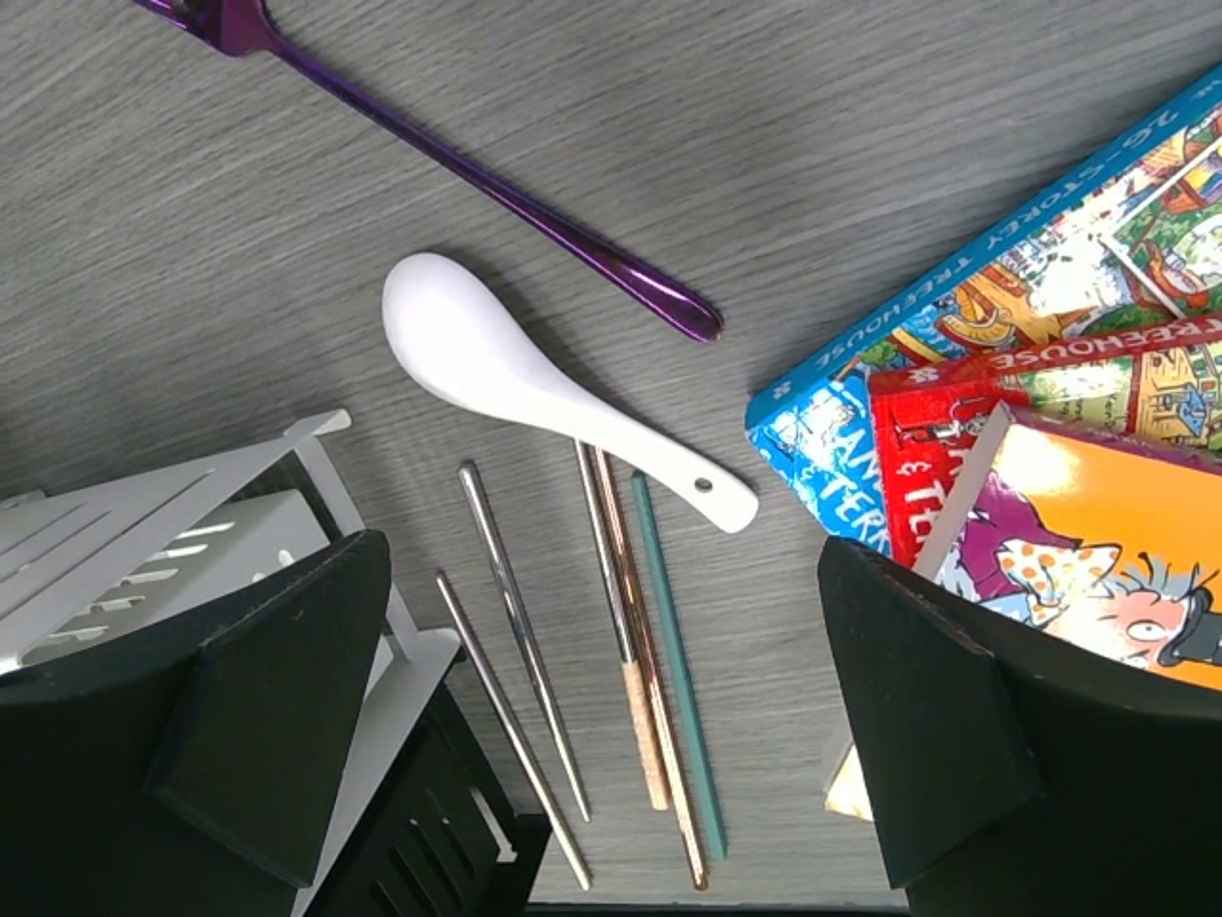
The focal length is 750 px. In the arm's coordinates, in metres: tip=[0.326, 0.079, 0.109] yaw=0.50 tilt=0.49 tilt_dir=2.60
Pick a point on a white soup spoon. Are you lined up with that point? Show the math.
White soup spoon: at (535, 392)
Going straight down, the gripper lands at: (684, 386)
Error right in the picture: about -0.043 m
Error up in the picture: about -0.001 m
Picture right, in the arm's axes = (cos(yaw), sin(yaw)) = (cos(0.50), sin(0.50)) = (0.878, 0.479)
Picture up, in the arm's axes = (-sin(yaw), cos(yaw)) = (-0.479, 0.878)
Move = error right * picture right + error up * picture up = -0.043 * (0.878, 0.479) + (-0.001) * (-0.479, 0.878) = (-0.037, -0.021) m
Goal = tip + move = (0.326, 0.079) + (-0.037, -0.021) = (0.289, 0.058) m
Length of the move = sqrt((-0.037)^2 + (-0.021)^2) = 0.043 m
Lined up (within 0.02 m)? 0.043 >= 0.02, so no
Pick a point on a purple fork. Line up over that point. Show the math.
Purple fork: at (438, 163)
Going straight down, the gripper lands at: (684, 386)
Error right in the picture: about -0.075 m
Error up in the picture: about 0.064 m
Picture right, in the arm's axes = (cos(yaw), sin(yaw)) = (cos(0.50), sin(0.50)) = (0.878, 0.479)
Picture up, in the arm's axes = (-sin(yaw), cos(yaw)) = (-0.479, 0.878)
Move = error right * picture right + error up * picture up = -0.075 * (0.878, 0.479) + 0.064 * (-0.479, 0.878) = (-0.097, 0.020) m
Goal = tip + move = (0.326, 0.079) + (-0.097, 0.020) = (0.229, 0.099) m
Length of the move = sqrt((-0.097)^2 + 0.020^2) = 0.099 m
Lined up already (within 0.02 m)? 0.099 >= 0.02, so no
